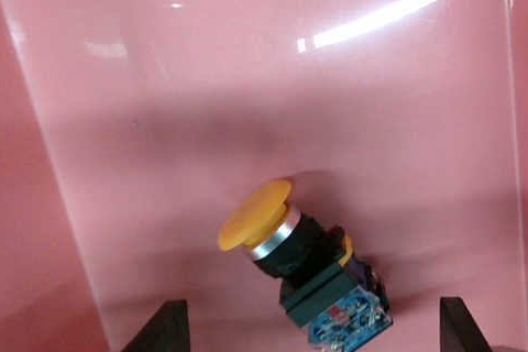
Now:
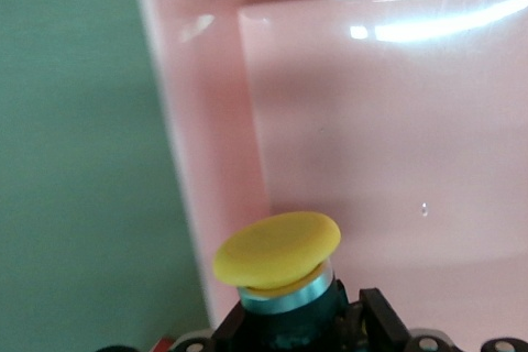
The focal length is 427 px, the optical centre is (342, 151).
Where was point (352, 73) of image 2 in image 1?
[163, 38]
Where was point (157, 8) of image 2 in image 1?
out of view
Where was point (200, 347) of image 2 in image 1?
on the gripper
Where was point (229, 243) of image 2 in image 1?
moved
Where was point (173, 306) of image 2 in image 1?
out of view
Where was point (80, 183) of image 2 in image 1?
out of view
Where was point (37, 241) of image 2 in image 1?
out of view
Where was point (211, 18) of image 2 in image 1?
out of view
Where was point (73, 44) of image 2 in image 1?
out of view
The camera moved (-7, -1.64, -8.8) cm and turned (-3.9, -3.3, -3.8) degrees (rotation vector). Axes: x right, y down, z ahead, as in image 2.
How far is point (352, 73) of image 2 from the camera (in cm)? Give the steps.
Same point in image 1: (163, 38)
Lens distortion: small
Without the rotation = (163, 38) rotated by (3.9, 3.3, 3.8) degrees = (197, -2)
Shift in x = 197 - 352 = -155 px
Pixels from centre = 197 - 342 = -145 px
Depth = (focal length * move right - pixels from centre * move ahead) / shift = (427 * (-7) - (-145) * (-8.8)) / (-155) = (-2989 - 1276) / (-155) = -4265 / (-155) = 27.5 cm
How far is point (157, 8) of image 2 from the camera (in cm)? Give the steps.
Same point in image 1: out of view, so can't triangulate
Depth: about 18.6 cm
